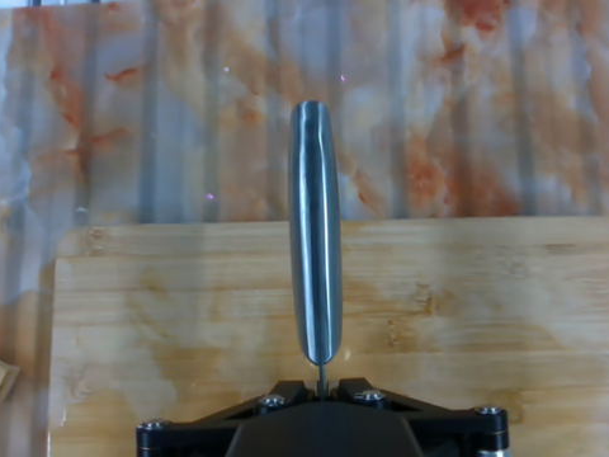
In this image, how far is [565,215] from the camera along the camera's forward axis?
34.9 centimetres

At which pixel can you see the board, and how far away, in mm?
(473, 331), 322 mm

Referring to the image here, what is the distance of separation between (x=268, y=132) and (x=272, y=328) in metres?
0.12

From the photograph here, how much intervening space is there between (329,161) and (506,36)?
267mm

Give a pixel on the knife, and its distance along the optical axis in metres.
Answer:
[315, 241], 0.160 metres

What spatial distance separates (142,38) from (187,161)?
8.9cm

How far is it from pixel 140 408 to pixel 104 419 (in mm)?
20

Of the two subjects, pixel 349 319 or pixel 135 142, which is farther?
pixel 135 142

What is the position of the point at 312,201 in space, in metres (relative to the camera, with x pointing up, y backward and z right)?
(0.008, -0.160, 0.002)

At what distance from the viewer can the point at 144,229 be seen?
0.34 m

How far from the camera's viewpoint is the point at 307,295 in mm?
162

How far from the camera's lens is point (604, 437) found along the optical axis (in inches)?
12.16

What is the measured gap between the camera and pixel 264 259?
0.34 metres

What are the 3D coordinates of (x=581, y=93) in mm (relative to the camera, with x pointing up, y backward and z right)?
(86, -363, 177)

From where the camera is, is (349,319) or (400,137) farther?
(400,137)

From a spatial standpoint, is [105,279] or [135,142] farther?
[135,142]

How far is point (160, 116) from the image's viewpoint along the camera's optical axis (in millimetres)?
371

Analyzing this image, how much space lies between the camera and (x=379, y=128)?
1.195 feet

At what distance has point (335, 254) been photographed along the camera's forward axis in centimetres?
16.3
